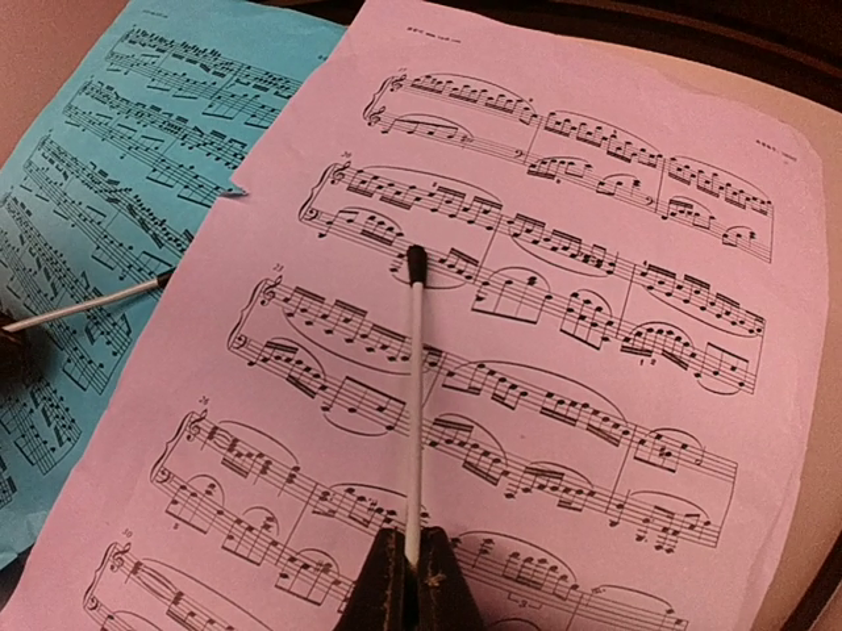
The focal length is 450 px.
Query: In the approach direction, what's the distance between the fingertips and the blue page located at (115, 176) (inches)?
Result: Approx. 4.4 inches.
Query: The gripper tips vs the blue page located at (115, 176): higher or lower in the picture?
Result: In the picture, the gripper tips appear lower than the blue page located at (115, 176).
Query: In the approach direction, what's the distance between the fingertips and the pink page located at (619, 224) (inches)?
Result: Approx. 2.6 inches.
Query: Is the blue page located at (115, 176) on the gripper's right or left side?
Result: That's left.
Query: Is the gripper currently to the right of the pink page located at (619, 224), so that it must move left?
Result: no
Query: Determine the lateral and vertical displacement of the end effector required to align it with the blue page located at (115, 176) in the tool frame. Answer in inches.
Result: Shift 5.1 inches left and 2.8 inches up.
